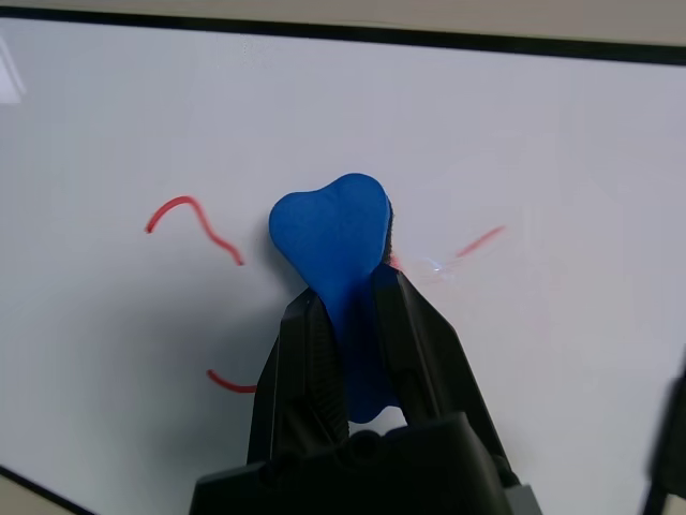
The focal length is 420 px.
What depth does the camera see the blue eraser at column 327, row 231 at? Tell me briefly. I'd estimate 0.126 m.
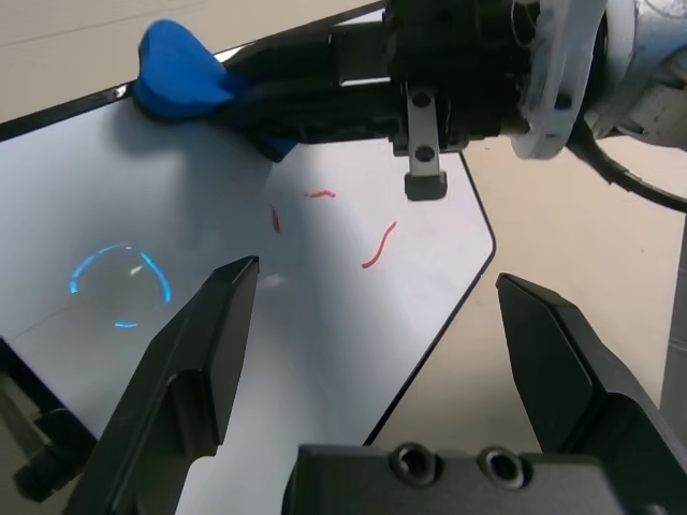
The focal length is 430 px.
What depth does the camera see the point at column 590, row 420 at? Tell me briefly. I'd estimate 0.083 m.
